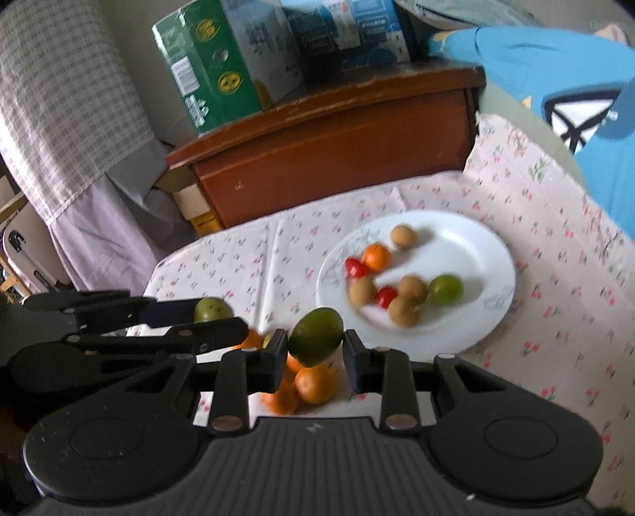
Prompt: Check whether the distance from the camera to pixel <386, 364> is below 170 mm. Format: JSON
Response: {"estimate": true}

Prompt: Depth order question: does pixel <446, 143> come after pixel <520, 135> going away from the camera? Format: JSON
Response: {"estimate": true}

Prompt: Find the depth of pixel <378, 371>. (Unit: millimetres) No need to be exact. Format: JSON
Response: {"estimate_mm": 94}

Prompt: Quick check: how far is pixel <68, 191> from pixel <347, 143> (millimetres)? No need to be exact. Format: JSON
Response: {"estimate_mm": 589}

Prompt: So how far is pixel <520, 135> from pixel <311, 170> (millimetres)? No need to be exact. Format: JSON
Response: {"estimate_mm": 302}

Prompt: What is the true 3D distance from pixel <446, 143> to pixel <378, 371> (millimetres)? No need to be exact. Format: JSON
Response: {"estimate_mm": 408}

Prompt: Pixel <347, 143>: less than 700 mm from camera? Format: JSON
Response: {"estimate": true}

